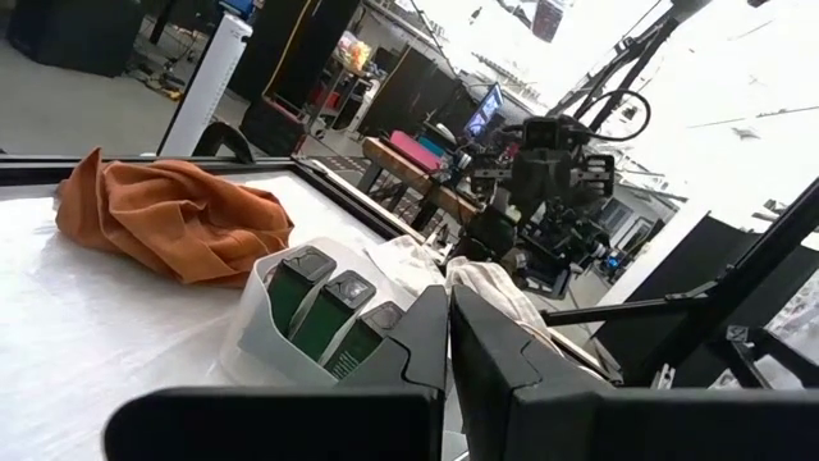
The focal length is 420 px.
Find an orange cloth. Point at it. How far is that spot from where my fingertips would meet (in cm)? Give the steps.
Where the fingertips would meet: pixel (450, 306), depth ≈ 11.0 cm
Orange cloth: pixel (158, 211), depth ≈ 31.9 cm
Forward = object depth − fingertip depth = 31.9 − 11.0 = 20.9 cm
Right of the fingertips ≈ -20.7 cm
Down from the fingertips ≈ -3.6 cm
Straight-line distance = √(forward² + right² + down²) = √(20.9² + (-20.7)² + (-3.6)²) = 29.6 cm
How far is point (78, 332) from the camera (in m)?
0.262
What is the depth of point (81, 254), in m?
0.315
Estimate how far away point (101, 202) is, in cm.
32.2
